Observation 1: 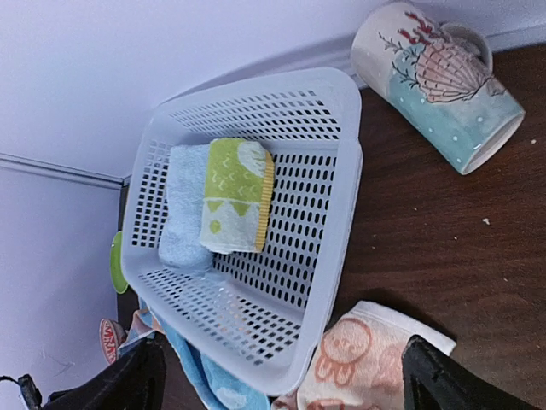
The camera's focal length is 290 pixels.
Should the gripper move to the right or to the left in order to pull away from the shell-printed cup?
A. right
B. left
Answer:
B.
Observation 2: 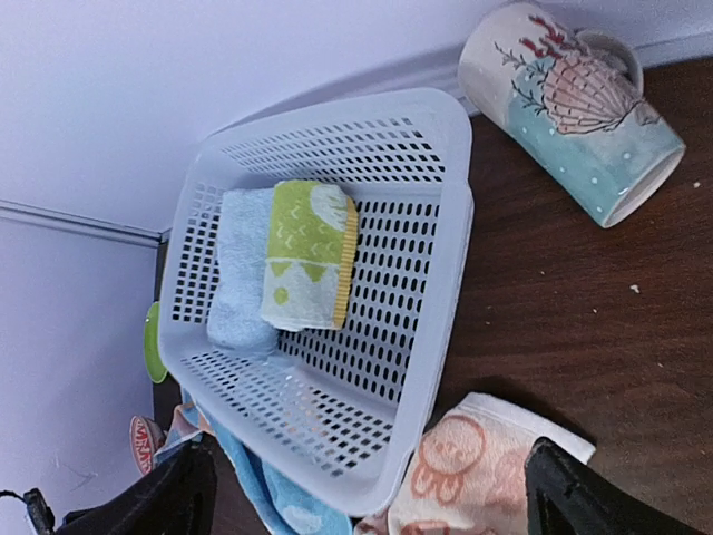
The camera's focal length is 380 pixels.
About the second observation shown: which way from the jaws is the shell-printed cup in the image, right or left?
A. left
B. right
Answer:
B.
